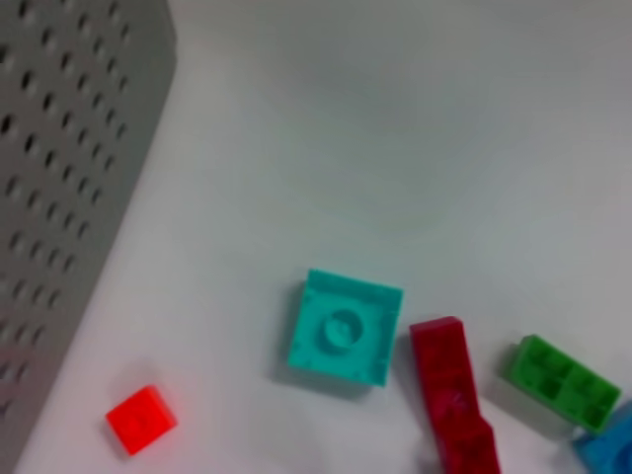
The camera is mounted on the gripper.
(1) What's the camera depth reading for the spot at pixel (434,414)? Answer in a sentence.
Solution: It's about 7.5 in away.
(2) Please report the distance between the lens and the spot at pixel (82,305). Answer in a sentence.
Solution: The depth is 7.2 in.
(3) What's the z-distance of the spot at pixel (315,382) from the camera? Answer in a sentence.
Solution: Its depth is about 7.8 in.
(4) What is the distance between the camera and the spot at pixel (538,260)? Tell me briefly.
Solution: Approximately 8.1 in.
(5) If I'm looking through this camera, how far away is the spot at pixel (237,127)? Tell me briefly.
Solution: Looks like 8.4 in.
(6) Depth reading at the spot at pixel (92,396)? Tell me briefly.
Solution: Maybe 7.7 in.
